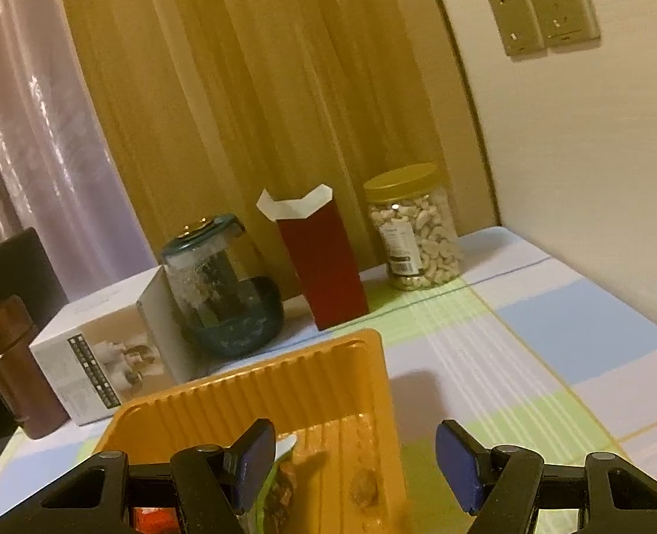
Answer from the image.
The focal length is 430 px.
Query: What's the camera depth reading for the surface at [440, 191]? Answer in meters. Format: JSON
Result: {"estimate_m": 0.507}
Query: What's the camera depth reading for the surface at [406, 140]? Answer in meters. Format: JSON
Result: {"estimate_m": 0.591}
Query: What's the camera depth reading for the surface at [114, 190]? Answer in meters. Format: JSON
Result: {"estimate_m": 1.392}
Query: What's the camera depth reading for the surface at [60, 242]? Answer in meters. Format: JSON
Result: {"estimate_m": 1.414}
Query: What's the camera depth reading for the surface at [101, 398]? Answer in meters. Format: JSON
Result: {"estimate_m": 0.494}
